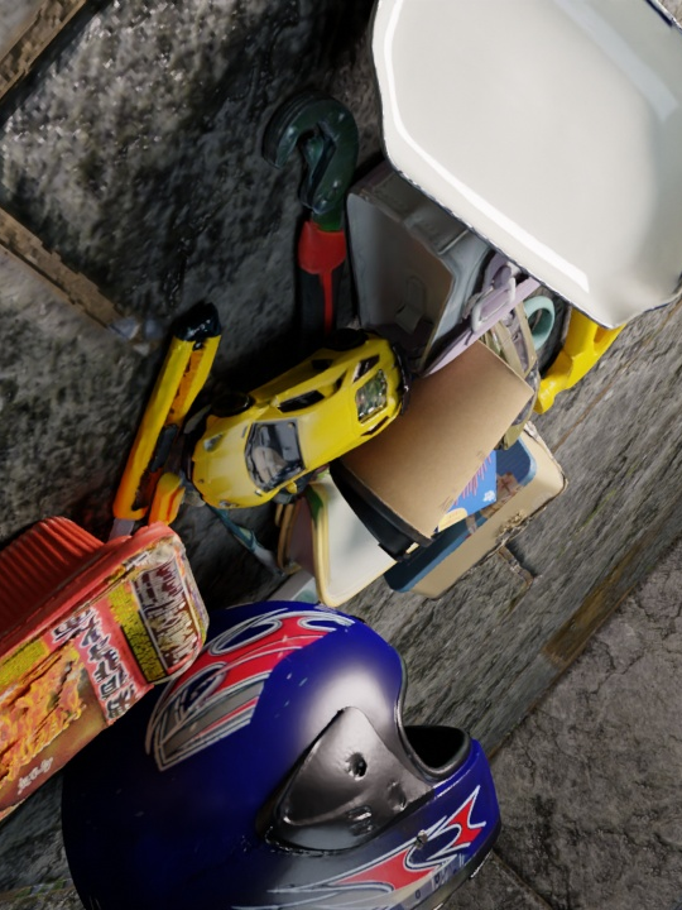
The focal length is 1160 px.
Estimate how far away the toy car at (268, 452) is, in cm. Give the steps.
Edge pixels: (185, 486), (297, 436)
Physical span across the view ~ 7.6 cm
Apparent span = sqrt((297 - 185)**2 + (486 - 436)**2) = 123 px
Distance from the camera = focal length * physical span / apparent span = 1160 * 7.6 / 123 = 71.7 cm
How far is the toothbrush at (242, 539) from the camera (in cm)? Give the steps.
Edge pixels: (211, 507), (282, 573)
Physical span across the view ~ 7.0 cm
Apparent span = sqrt((282 - 211)**2 + (573 - 507)**2) = 97 px
Distance from the camera = focal length * physical span / apparent span = 1160 * 7.0 / 97 = 83.7 cm
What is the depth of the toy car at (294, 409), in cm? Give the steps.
Edge pixels: (189, 482), (399, 362)
Physical span across the view ~ 14.2 cm
Apparent span = sqrt((399 - 189)**2 + (482 - 362)**2) = 242 px
Distance from the camera = focal length * physical span / apparent span = 1160 * 14.2 / 242 = 68.1 cm
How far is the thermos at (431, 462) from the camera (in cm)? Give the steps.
Edge pixels: (360, 520), (512, 369)
Physical span across the view ~ 14.2 cm
Apparent span = sqrt((512 - 360)**2 + (520 - 369)**2) = 214 px
Distance from the camera = focal length * physical span / apparent span = 1160 * 14.2 / 214 = 77.0 cm
